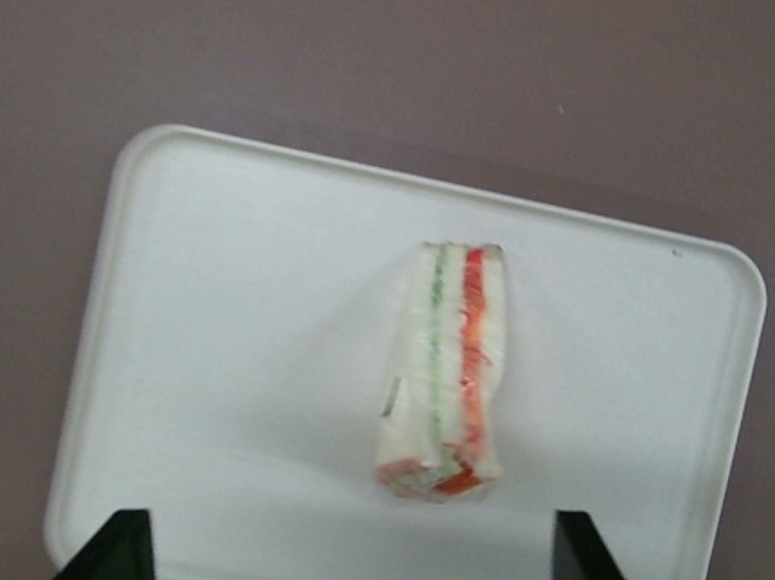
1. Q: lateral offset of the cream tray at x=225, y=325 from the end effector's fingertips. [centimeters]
9.2 centimeters to the left, more or less.
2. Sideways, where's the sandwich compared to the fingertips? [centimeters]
That's 3.6 centimeters to the right.
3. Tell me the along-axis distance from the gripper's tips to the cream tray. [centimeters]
Approx. 23.6 centimeters.
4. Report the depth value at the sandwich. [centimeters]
Around 40.2 centimeters.
